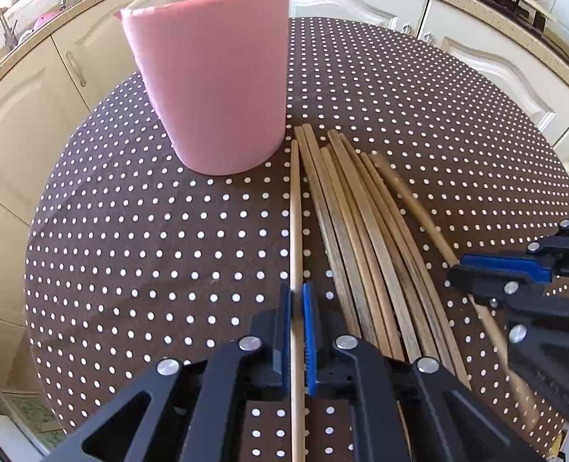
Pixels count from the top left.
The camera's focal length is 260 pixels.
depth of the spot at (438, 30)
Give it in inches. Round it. Maybe 14 in.
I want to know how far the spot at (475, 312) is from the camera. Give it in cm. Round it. The camera is 13 cm from the spot at (475, 312).
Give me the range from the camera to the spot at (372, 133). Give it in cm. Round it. It's about 19 cm away.
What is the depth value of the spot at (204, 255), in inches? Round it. Roughly 6 in from the viewpoint.
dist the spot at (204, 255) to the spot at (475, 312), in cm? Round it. My estimate is 18 cm.
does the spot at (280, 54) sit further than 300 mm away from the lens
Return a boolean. False
